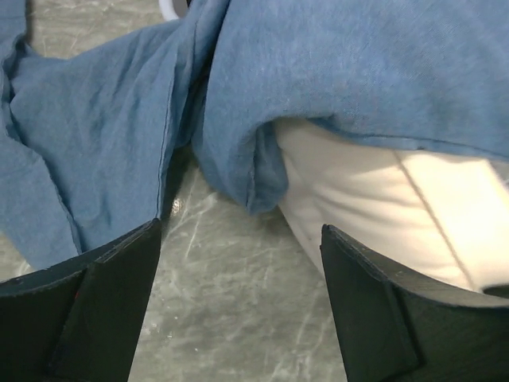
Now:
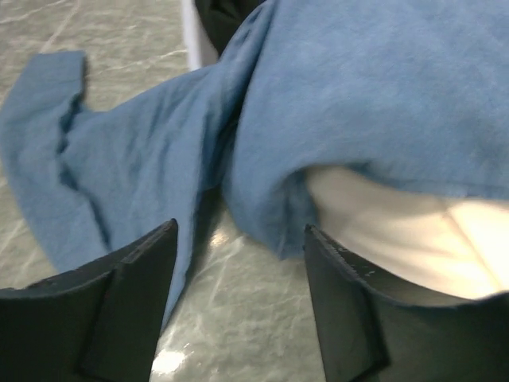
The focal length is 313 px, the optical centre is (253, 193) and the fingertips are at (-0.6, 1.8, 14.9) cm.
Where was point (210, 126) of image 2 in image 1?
[180, 79]
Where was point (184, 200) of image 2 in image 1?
[155, 159]
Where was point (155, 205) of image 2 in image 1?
[123, 165]
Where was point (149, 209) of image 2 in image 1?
[117, 169]
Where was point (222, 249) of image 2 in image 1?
[195, 205]
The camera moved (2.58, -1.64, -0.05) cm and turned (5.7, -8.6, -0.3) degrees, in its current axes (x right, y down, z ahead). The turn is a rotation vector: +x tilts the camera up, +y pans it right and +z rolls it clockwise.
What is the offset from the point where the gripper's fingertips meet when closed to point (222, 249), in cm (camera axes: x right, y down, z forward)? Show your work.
Same point in image 1: (195, 205)
Lens distortion: small
Without the rotation = (195, 205) rotated by (-5.7, 8.6, 0.3) degrees = (242, 236)
Disparity in x = 242 − 222 = 20 px
Pixels from centre = 242 − 253 = -11 px
Depth = (focal length × move right − pixels from centre × move ahead) ÷ disparity = (313 × 2.58 − (-11) × (-0.05)) ÷ 20 = (807.54 − 0.55) ÷ 20 = 806.99 ÷ 20 = 40.3 cm
Right of the camera = (x − centre x) × depth ÷ focal length = (222 − 253) × 40.3 ÷ 313 = -4.0 cm
Down from the camera = (y − centre y) × depth ÷ focal length = (249 − 193) × 40.3 ÷ 313 = 7.2 cm
Offset = (right, down, depth) − fingertips = (-4.0, 7.2, 40.3) − (-0.6, 1.8, 14.9) = (-3.4, 5.4, 25.4) cm
Between the fingers? no
